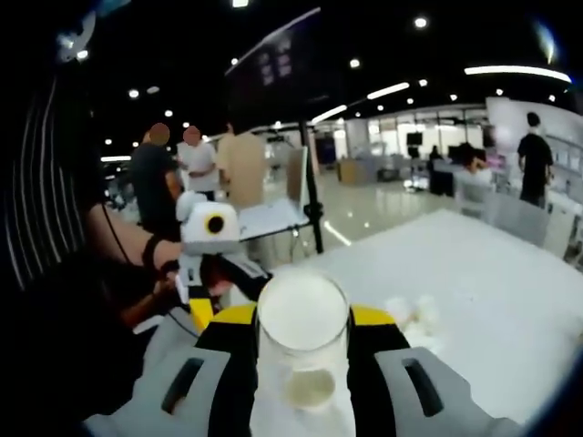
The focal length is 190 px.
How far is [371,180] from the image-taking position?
5.140m

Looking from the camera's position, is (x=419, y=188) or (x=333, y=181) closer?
(x=419, y=188)

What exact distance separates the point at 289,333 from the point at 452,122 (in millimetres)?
5911

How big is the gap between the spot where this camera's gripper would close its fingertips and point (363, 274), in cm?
49.2

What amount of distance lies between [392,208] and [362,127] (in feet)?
9.657

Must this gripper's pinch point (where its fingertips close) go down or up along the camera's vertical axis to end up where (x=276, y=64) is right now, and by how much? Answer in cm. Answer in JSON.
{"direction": "up", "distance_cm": 59.3}

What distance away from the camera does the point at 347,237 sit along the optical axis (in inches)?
106.05

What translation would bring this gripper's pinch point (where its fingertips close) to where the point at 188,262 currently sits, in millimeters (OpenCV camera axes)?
(-151, -5, 77)

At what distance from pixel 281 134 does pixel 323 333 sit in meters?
5.939

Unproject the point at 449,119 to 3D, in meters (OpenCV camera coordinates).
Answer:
(3.959, -2.737, 3.496)

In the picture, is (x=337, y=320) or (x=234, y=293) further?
(x=234, y=293)

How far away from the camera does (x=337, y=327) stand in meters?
0.093

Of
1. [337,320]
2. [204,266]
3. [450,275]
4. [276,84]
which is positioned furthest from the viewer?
[276,84]

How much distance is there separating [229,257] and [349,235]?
2620 millimetres

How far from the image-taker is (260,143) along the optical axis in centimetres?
136.4

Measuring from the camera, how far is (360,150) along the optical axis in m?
5.266

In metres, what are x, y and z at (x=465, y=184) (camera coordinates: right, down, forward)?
(1.653, -0.376, 1.399)

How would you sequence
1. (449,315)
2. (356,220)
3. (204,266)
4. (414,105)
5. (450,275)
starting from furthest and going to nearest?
(414,105) > (356,220) > (450,275) > (449,315) > (204,266)

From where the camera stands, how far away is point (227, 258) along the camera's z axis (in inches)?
9.31

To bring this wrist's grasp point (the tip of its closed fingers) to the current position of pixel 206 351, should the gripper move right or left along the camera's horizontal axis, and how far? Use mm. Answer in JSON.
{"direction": "left", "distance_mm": 48}

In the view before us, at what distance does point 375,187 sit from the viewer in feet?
16.352

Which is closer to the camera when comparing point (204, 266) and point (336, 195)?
point (204, 266)

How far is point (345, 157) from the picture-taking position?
536.4 centimetres

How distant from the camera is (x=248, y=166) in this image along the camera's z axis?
131.9 cm

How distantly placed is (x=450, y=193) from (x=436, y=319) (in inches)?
172.76

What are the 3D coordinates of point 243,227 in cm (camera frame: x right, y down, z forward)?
(-22.1, 2.1, 71.1)

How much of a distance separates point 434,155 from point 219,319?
566.3 cm
